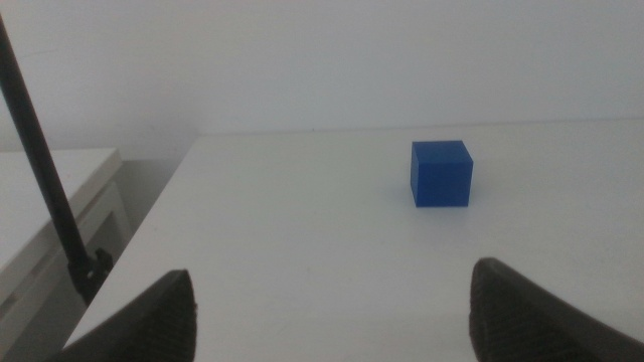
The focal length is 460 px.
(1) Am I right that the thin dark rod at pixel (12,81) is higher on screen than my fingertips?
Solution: Yes.
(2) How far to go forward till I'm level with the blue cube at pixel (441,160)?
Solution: I'd say 319 mm.
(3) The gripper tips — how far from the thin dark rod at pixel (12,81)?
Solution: roughly 394 mm
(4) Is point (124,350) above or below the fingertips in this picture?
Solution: Point (124,350) appears below the fingertips in the picture.
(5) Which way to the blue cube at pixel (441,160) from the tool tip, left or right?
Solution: Looks like right.
